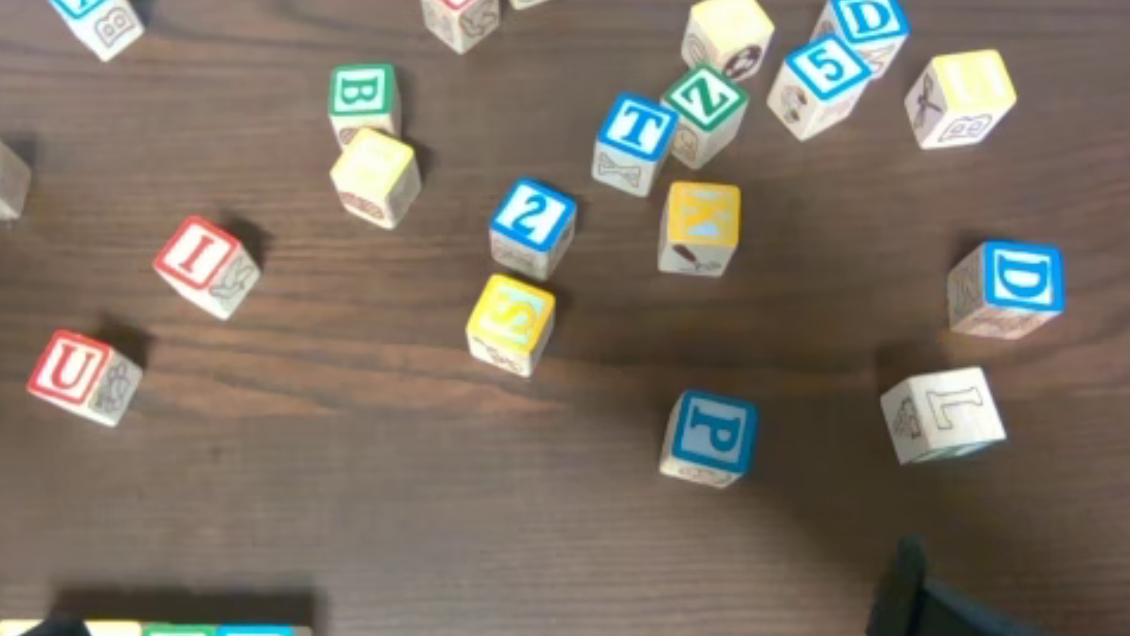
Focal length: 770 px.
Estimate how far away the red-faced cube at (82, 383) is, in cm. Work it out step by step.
Physical size ≈ 3.1 cm
Endpoints: (71, 409), (101, 344)
Size in the image = √((101 − 71)² + (409 − 344)²) = 72 px
Depth = focal length × physical size / size in the image = 770 × 3.1 / 72 = 33.2 cm
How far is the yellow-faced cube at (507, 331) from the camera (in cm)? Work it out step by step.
Physical size ≈ 3.6 cm
Endpoints: (495, 363), (526, 286)
Size in the image = √((526 − 495)² + (363 − 286)²) = 83 px
Depth = focal length × physical size / size in the image = 770 × 3.6 / 83 = 33.4 cm
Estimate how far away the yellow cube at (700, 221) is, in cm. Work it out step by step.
Physical size ≈ 4.1 cm
Endpoints: (696, 274), (704, 182)
Size in the image = √((704 − 696)² + (274 − 182)²) = 92 px
Depth = focal length × physical size / size in the image = 770 × 4.1 / 92 = 34.3 cm
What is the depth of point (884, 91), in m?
0.384
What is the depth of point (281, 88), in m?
0.412
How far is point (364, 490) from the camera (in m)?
0.340
